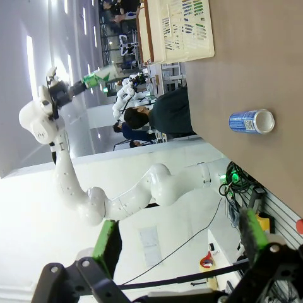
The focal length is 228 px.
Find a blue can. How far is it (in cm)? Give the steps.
Pixel: (252, 121)
Edge pixels: (251, 110), (251, 133)
Span in the image = 133 − 110 = 23 px
Real span ≈ 4.9 cm
Distance from the camera = focal length × real span ÷ span in the image = 228 × 4.9 ÷ 23 = 48.6 cm
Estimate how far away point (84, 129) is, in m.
4.986
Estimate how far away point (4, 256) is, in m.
1.899
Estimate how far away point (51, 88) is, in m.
0.683
